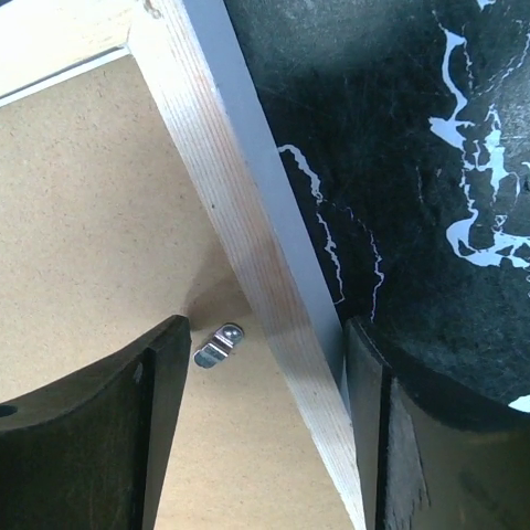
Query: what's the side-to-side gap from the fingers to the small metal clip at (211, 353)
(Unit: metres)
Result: Left by 0.018 metres
